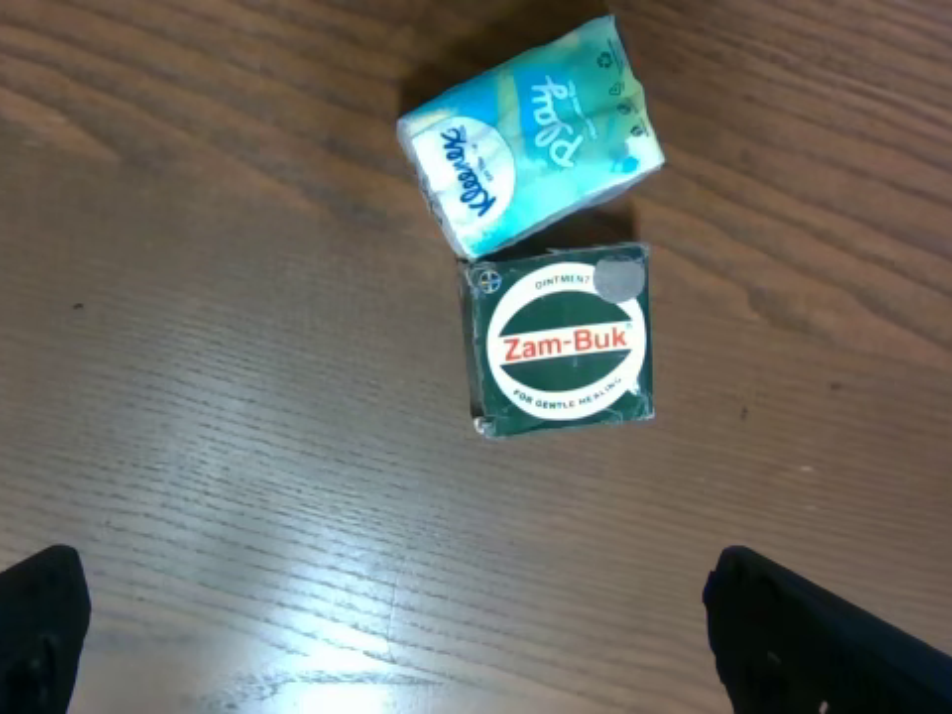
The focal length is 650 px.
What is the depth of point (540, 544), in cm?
26.3
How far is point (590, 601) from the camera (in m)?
0.27
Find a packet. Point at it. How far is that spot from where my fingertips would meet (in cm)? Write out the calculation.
Where the fingertips would meet: pixel (384, 588), depth: about 9.5 cm
Packet: pixel (530, 141), depth: about 20.2 cm
Ahead = object depth - fingertip depth = 20.2 - 9.5 = 10.7 cm
Right of the fingertips: about 4.5 cm
Down from the fingertips: about -10.2 cm
Straight-line distance = sqrt(ahead^2 + right^2 + down^2) = sqrt(10.7^2 + 4.5^2 + (-10.2)^2) = 15.5 cm
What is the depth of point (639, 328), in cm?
22.2
